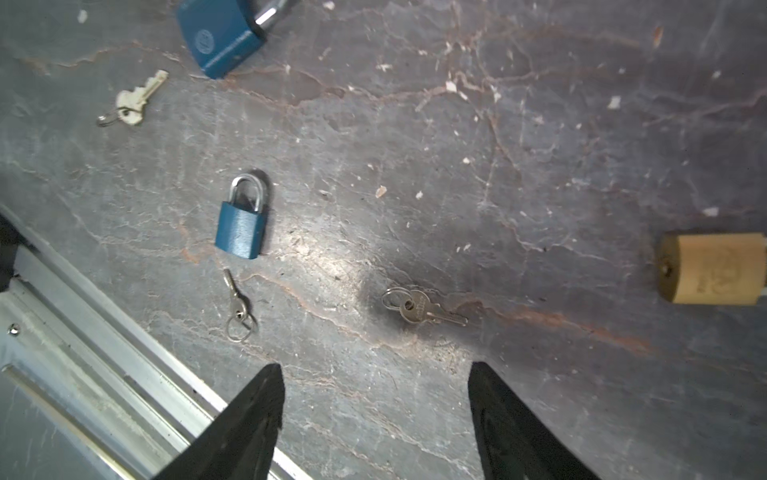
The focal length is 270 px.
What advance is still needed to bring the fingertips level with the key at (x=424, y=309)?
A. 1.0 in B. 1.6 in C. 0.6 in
B.
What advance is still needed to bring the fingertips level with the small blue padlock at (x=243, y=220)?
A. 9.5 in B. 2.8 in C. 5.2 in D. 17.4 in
B.
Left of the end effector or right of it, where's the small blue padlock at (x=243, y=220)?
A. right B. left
B.
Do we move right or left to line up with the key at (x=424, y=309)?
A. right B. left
A.
